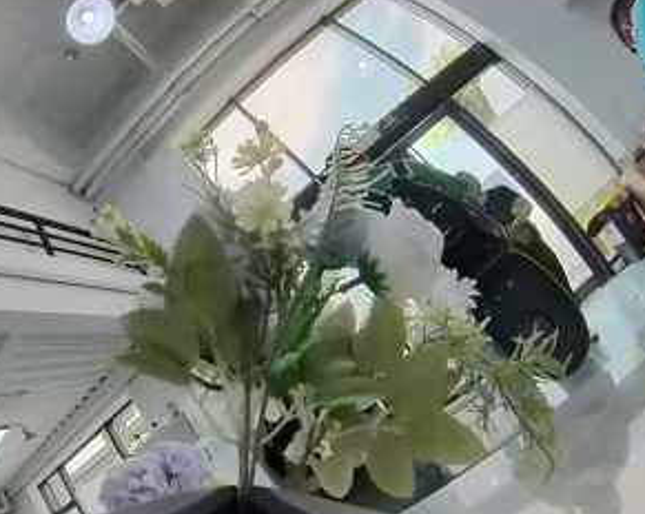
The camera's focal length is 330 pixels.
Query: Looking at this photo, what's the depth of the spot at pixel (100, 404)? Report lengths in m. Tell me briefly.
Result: From where the picture was taken, the spot at pixel (100, 404) is about 3.499 meters away.
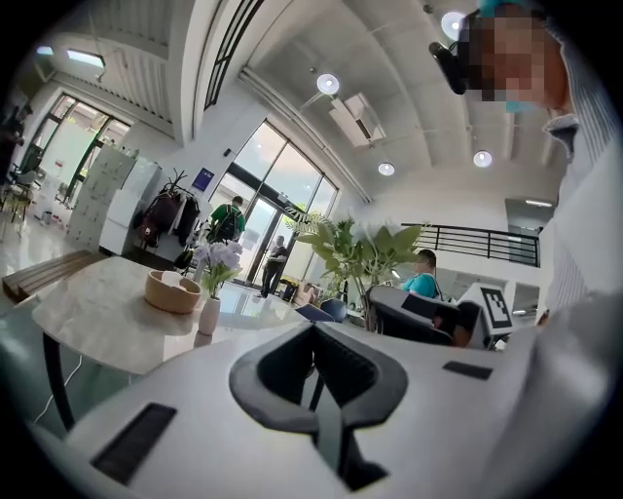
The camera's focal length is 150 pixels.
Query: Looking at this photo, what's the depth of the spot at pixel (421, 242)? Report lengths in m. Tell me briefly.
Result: From where the picture was taken, the spot at pixel (421, 242) is about 3.990 meters away.
